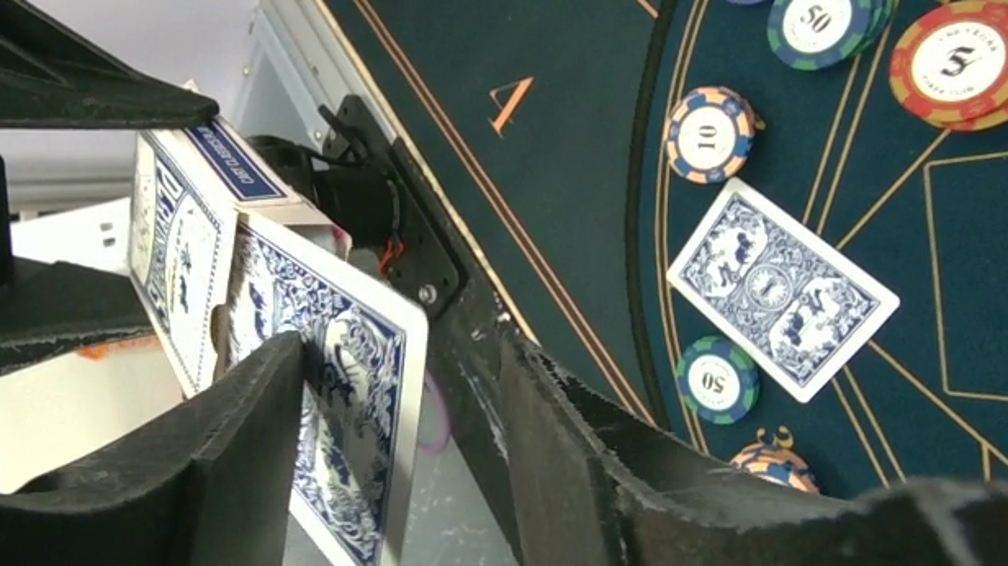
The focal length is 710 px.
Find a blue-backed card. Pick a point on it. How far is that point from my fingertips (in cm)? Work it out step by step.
Where the fingertips would meet: pixel (398, 384), depth ≈ 14.8 cm
Blue-backed card: pixel (796, 305), depth ≈ 31.3 cm
Forward = object depth − fingertip depth = 31.3 − 14.8 = 16.5 cm
Right of the fingertips ≈ 17.4 cm
Down from the fingertips ≈ -0.5 cm
Distance = √(forward² + right² + down²) = √(16.5² + 17.4² + (-0.5)²) = 24.0 cm
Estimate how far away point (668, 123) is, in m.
0.36
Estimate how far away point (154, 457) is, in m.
0.08
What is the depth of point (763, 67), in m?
0.32
